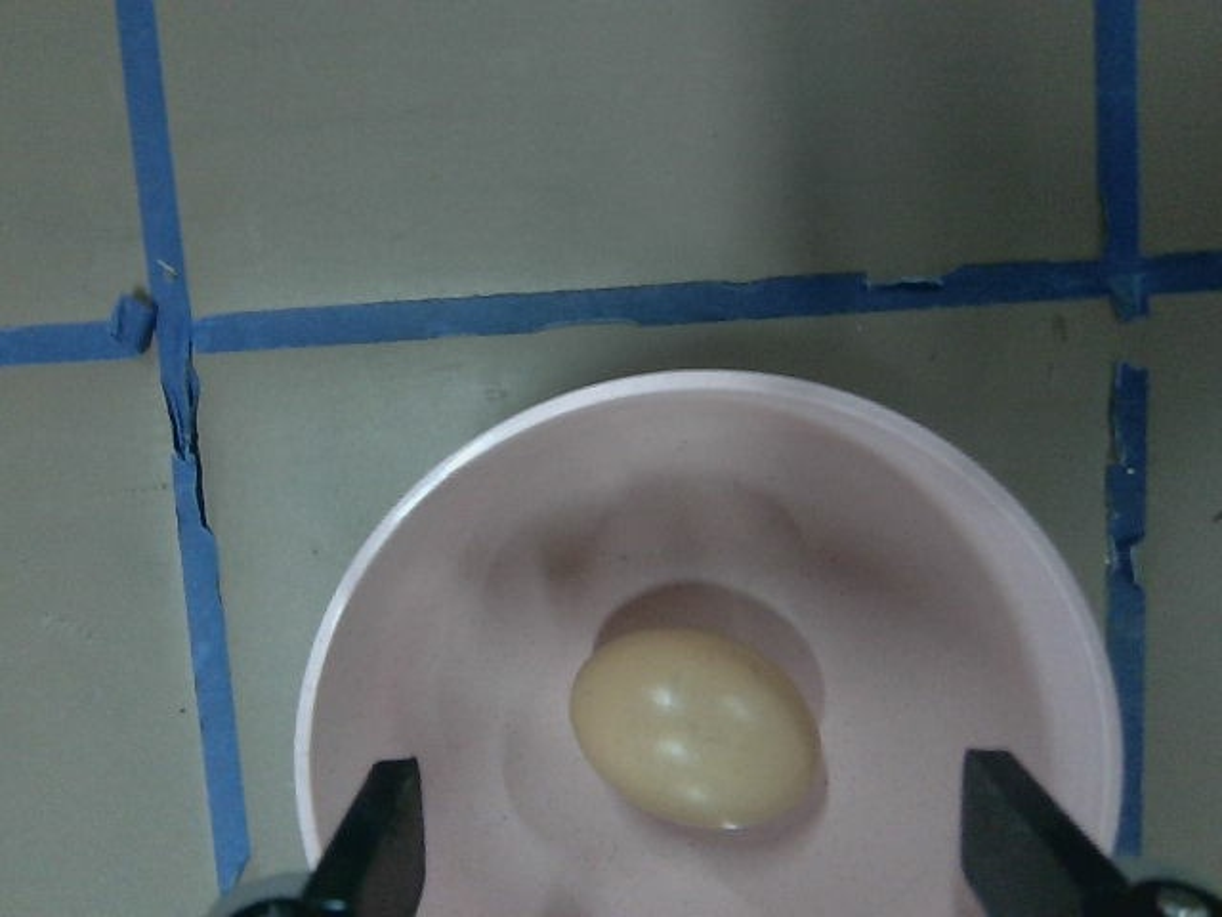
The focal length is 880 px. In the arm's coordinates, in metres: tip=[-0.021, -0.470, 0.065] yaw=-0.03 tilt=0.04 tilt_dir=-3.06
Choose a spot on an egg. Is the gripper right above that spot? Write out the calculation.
Egg: pixel (701, 734)
Going straight down, the gripper lands at: (678, 703)
Offset right in the picture ≈ 0.005 m
Offset up in the picture ≈ -0.007 m
Picture right, in the arm's axes = (cos(yaw), sin(yaw)) = (cos(-0.03), sin(-0.03)) = (1.000, -0.030)
Picture up, in the arm's axes = (-sin(yaw), cos(yaw)) = (0.030, 1.000)
Move = offset right · picture right + offset up · picture up = 0.005 · (1.000, -0.030) + (-0.007) · (0.030, 1.000) = (0.005, -0.007) m
New position = tip + move = (-0.021, -0.470) + (0.005, -0.007) = (-0.016, -0.477) m
Distance to move = √(0.005² + (-0.007)²) = 0.009 m
Lined up (within 0.02 m)? 0.009 < 0.02, so yes
